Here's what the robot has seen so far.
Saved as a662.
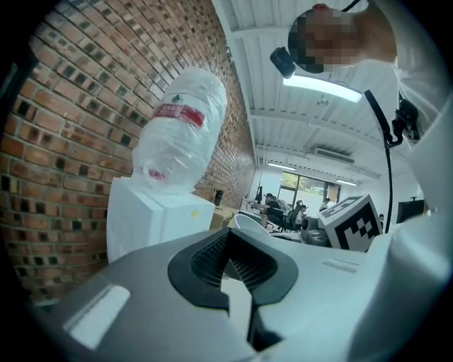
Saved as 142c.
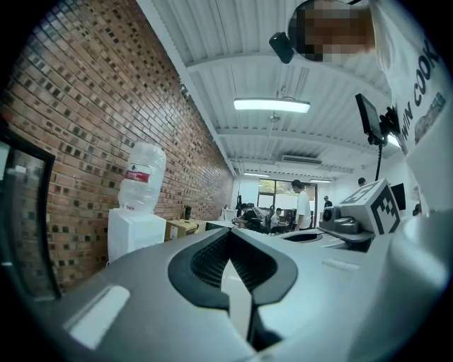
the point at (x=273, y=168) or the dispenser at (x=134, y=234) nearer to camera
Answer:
dispenser at (x=134, y=234)
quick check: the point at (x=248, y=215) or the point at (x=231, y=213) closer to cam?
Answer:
point at (x=248, y=215)
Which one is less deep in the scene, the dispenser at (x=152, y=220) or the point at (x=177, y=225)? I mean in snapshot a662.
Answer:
dispenser at (x=152, y=220)
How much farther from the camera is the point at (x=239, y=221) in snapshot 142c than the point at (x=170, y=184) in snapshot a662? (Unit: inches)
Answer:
97.0
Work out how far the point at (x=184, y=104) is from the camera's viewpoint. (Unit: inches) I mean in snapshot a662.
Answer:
10.2
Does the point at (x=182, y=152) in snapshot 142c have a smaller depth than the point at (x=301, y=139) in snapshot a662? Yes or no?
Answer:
Yes.
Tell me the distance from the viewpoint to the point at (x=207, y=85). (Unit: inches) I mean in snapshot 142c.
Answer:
59.1
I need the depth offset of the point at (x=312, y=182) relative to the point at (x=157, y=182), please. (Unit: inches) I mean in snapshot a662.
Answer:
146.4
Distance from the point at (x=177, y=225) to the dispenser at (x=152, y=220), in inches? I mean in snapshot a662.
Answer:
2.9
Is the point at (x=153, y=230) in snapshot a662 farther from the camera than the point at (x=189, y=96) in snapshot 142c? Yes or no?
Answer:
No.
